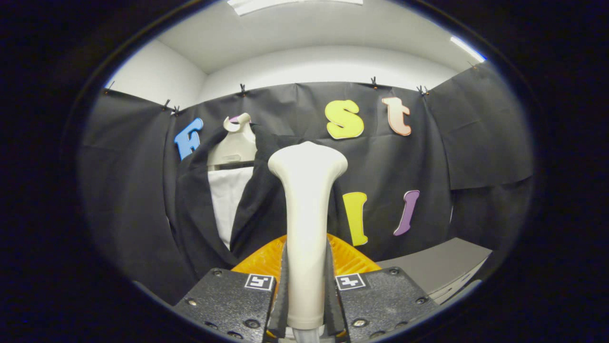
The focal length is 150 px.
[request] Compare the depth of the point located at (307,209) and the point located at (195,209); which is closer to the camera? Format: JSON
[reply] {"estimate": "point located at (307,209)"}
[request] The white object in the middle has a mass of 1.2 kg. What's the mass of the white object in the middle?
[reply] 1.2 kg
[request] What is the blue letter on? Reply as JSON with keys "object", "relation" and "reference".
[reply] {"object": "blue letter", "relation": "on", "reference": "black cloth"}
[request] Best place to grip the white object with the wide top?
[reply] By its long handle
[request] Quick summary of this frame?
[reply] A fisheye view of a gripper with a white, long-handled object between its jaws, facing black cloth with colorful letters on it.
